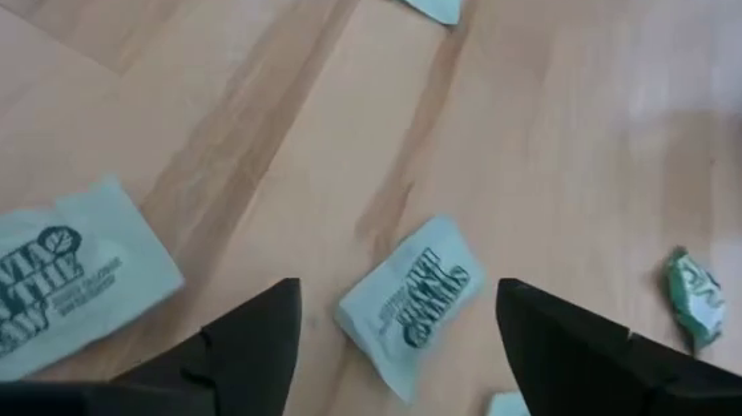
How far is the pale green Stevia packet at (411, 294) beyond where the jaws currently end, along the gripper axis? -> 2.7 cm.
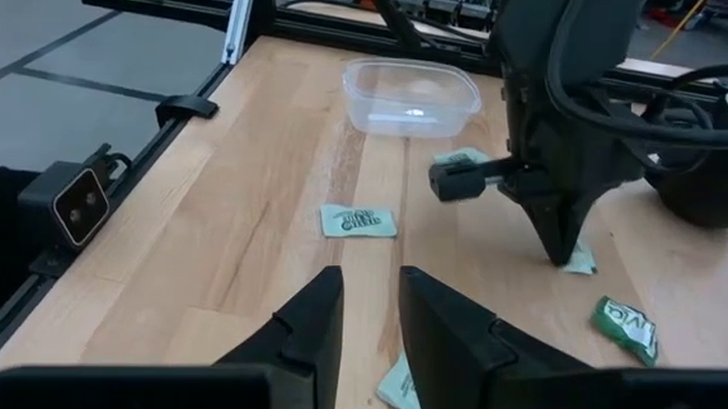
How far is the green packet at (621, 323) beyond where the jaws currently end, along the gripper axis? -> 14.9 cm.
